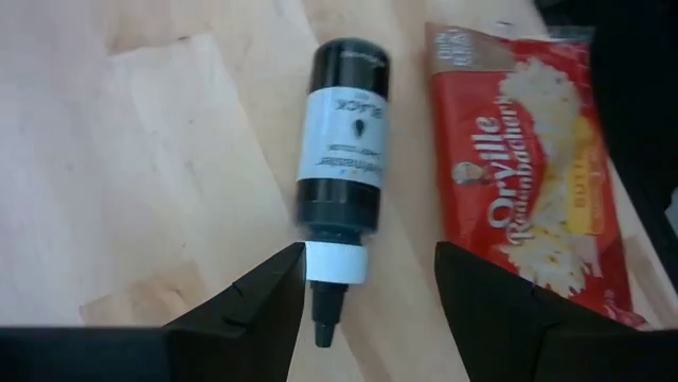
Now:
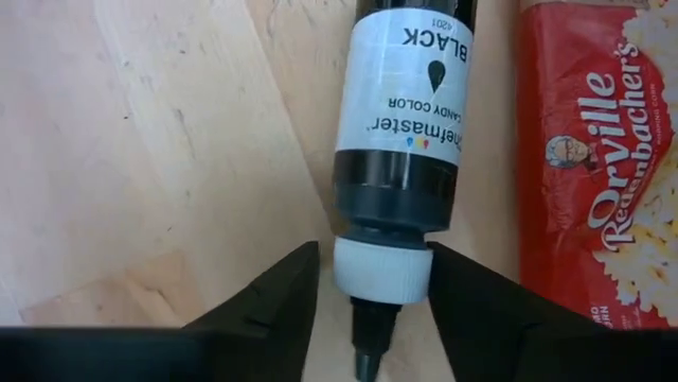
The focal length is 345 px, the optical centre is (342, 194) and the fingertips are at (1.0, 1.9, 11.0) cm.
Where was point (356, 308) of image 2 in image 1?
[315, 291]
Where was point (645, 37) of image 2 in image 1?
[516, 91]
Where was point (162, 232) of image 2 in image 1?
[178, 248]
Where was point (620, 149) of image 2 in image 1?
[506, 168]
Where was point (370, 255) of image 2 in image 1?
[321, 249]
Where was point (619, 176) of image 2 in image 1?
[508, 188]
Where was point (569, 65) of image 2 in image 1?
[465, 113]
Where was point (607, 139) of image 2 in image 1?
[495, 162]
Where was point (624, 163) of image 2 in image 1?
[511, 179]
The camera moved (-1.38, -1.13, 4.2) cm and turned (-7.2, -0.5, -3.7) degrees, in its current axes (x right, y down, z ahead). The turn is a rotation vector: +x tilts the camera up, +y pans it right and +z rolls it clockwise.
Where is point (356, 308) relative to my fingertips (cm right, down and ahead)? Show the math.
Same point in image 1: (315, 291)
Lens distortion: small
With the camera's turn undone = (315, 291) rotated by (7.2, 0.5, 3.7) degrees = (314, 244)
Parallax in y = 244 - 308 = -64 px
Pixels from centre = 244 - 194 = 50 px
Depth = (focal length * move down - pixels from centre * move ahead) / parallax = (345 * (-1.13) - 50 * 4.2) / (-64) = (-389.85 - 210) / (-64) = -599.85 / (-64) = 9.4 cm
Right of the camera = (x - centre x) * depth / focal length = (356 - 342) * 9.4 / 345 = 0.4 cm
Down from the camera = (y - centre y) * depth / focal length = (308 - 194) * 9.4 / 345 = 3.1 cm
Offset = (right, down, depth) - fingertips = (0.4, 3.1, 9.4) - (1.0, 1.9, 11.0) = (-0.6, 1.2, -1.6) cm
Between the fingers? yes
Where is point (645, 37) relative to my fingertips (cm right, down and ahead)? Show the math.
Same point in image 1: (516, 91)
Lens distortion: small
With the camera's turn undone = (516, 91) rotated by (7.2, 0.5, 3.7) degrees = (536, 54)
Parallax in x = 536 - 645 = -109 px
Pixels from centre = 536 - 342 = 194 px
Depth = (focal length * move right - pixels from centre * move ahead) / parallax = (345 * (-1.38) - 194 * 4.2) / (-109) = (-476.1 - 814.8) / (-109) = -1290.9 / (-109) = 11.8 cm
Right of the camera = (x - centre x) * depth / focal length = (645 - 342) * 11.8 / 345 = 10.4 cm
Down from the camera = (y - centre y) * depth / focal length = (37 - 194) * 11.8 / 345 = -5.4 cm
Offset = (right, down, depth) - fingertips = (10.4, -5.4, 11.8) - (1.0, 1.9, 11.0) = (9.4, -7.3, 0.8) cm
Between the fingers? no
